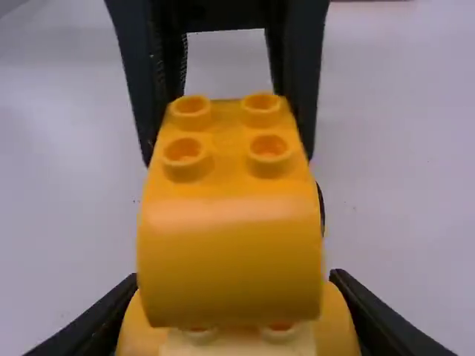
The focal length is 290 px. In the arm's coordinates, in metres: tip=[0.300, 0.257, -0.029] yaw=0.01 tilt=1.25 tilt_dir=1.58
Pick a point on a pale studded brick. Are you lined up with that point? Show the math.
Pale studded brick: pixel (237, 345)
Going straight down, the gripper lands at: (240, 288)
Error right in the picture ≈ 0.000 m
Error up in the picture ≈ -0.025 m
Picture right, in the arm's axes = (cos(yaw), sin(yaw)) = (cos(0.01), sin(0.01)) = (1.000, 0.010)
Picture up, in the arm's axes = (-sin(yaw), cos(yaw)) = (-0.010, 1.000)
Move = error right × picture right + error up × picture up = 0.000 × (1.000, 0.010) + (-0.025) × (-0.010, 1.000) = (0.000, -0.025) m
Goal = tip + move = (0.300, 0.257) + (0.000, -0.025) = (0.300, 0.232) m
Length of the move = √(0.000² + (-0.025)²) = 0.025 m
Lined up (within 0.02 m)? 0.025 ≥ 0.02, so no
